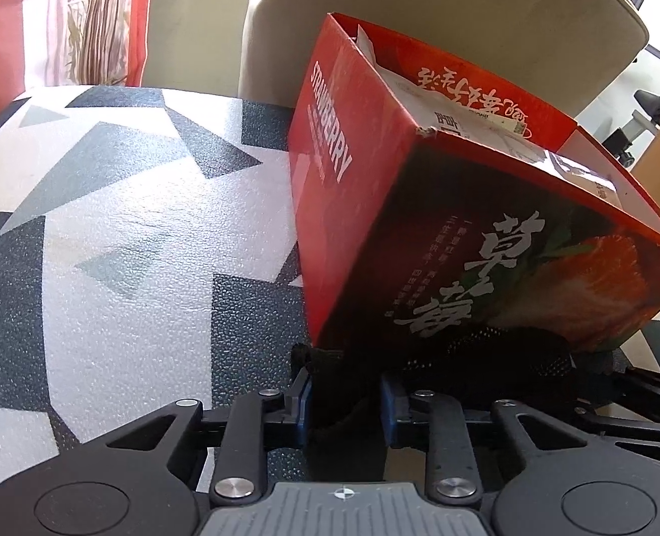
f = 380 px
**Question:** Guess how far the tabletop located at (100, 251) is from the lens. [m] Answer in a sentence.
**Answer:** The distance between the lens and the tabletop located at (100, 251) is 0.196 m.

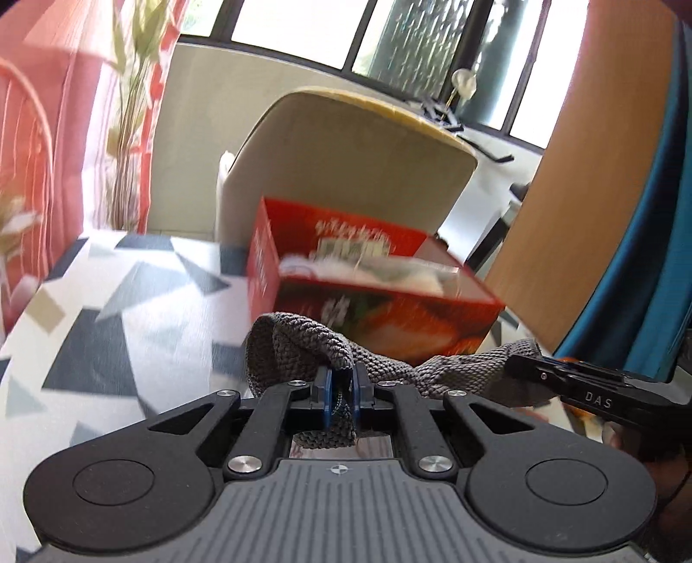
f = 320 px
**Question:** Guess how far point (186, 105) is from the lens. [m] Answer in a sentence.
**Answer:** The distance between the lens and point (186, 105) is 1.286 m.

